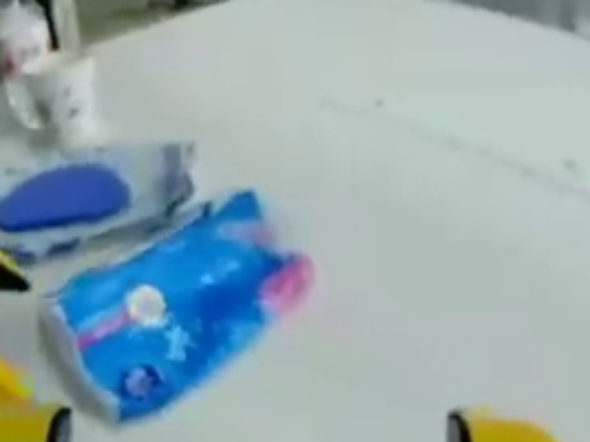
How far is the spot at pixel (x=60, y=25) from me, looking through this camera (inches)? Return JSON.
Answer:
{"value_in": 29.5}
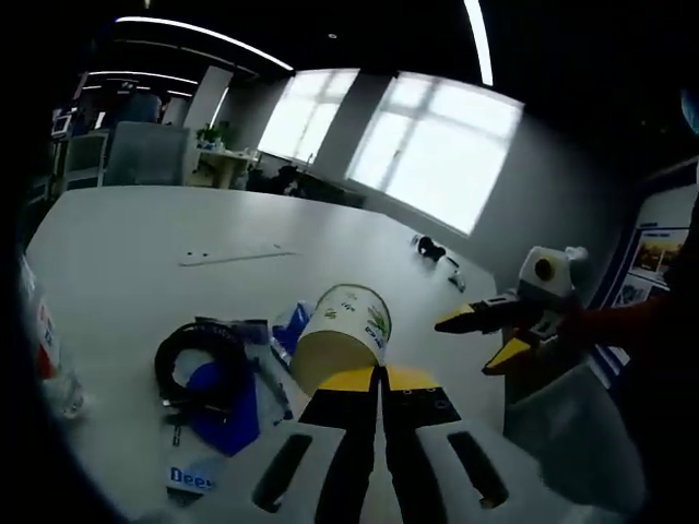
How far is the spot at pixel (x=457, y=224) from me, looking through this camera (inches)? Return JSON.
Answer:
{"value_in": 91.7}
